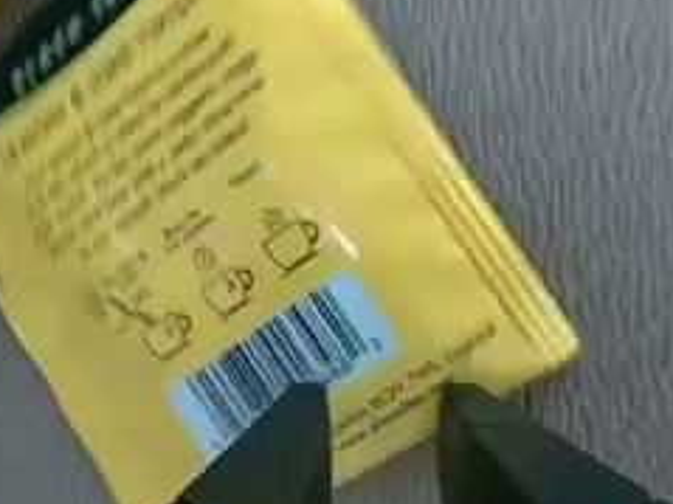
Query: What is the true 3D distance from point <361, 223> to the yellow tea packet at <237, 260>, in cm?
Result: 1.7
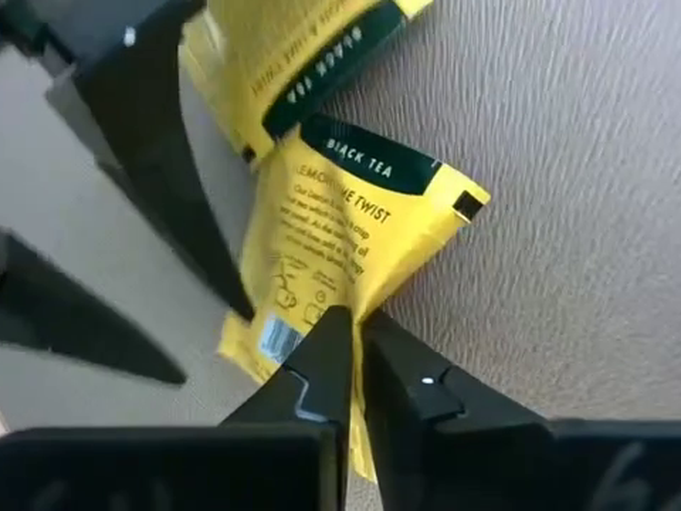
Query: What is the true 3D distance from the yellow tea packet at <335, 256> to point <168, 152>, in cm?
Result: 4.2
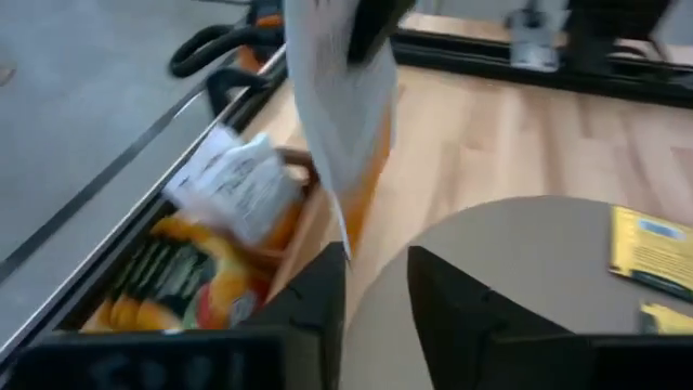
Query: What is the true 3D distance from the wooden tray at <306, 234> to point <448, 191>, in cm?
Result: 15.1
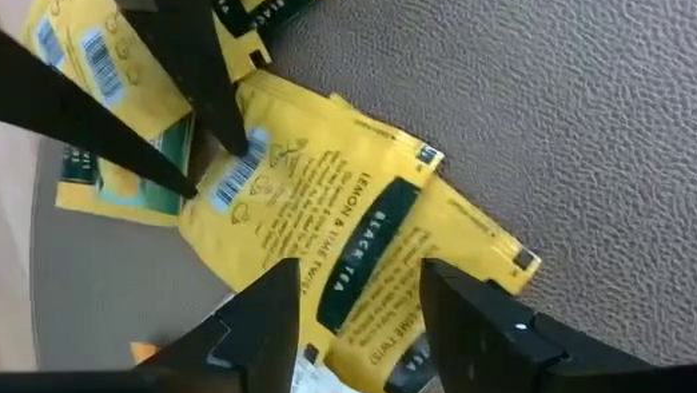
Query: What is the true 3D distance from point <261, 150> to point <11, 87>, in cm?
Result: 6.6
